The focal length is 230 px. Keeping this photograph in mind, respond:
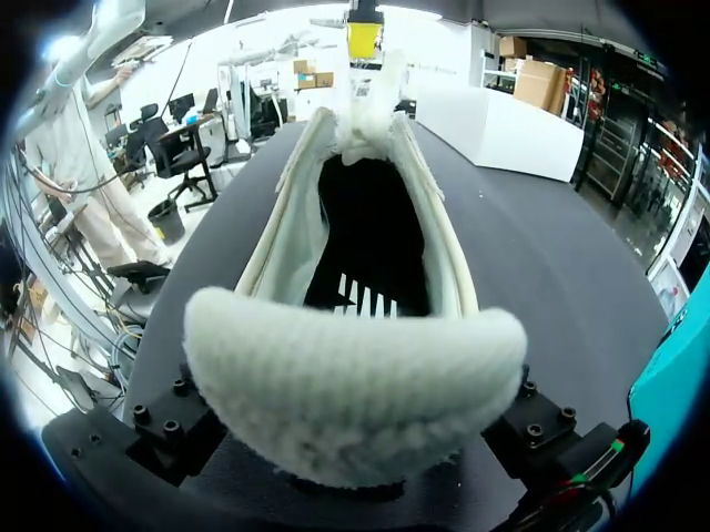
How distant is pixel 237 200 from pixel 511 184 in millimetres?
411

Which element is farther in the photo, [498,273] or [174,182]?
[174,182]

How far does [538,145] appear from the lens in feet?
1.018

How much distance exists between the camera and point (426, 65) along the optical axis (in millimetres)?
2664

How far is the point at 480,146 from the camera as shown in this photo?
1.069 feet

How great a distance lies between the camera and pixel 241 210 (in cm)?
24.5

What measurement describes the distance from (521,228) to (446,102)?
13.87 inches

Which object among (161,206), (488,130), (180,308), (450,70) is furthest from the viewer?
(450,70)

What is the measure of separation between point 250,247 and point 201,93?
180.23 inches

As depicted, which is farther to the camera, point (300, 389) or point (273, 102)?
point (273, 102)

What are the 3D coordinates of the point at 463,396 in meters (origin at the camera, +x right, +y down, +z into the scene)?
(0.024, 0.030, 0.043)

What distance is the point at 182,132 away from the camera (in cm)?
113.3

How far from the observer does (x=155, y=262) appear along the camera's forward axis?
3.733 ft

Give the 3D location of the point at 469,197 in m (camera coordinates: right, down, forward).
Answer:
(0.143, -0.081, 0.266)

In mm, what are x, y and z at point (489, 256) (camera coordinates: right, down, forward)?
(121, -4, 190)

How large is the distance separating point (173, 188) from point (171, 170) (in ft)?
1.479

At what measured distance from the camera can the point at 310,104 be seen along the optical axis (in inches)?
113.38

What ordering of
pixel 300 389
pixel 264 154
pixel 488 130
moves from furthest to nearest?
pixel 264 154 > pixel 488 130 > pixel 300 389

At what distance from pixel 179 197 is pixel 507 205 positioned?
8.552ft

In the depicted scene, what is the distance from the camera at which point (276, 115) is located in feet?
10.716

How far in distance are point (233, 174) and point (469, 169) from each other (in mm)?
1771

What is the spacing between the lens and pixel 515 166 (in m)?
0.349

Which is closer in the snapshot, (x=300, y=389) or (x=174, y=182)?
(x=300, y=389)
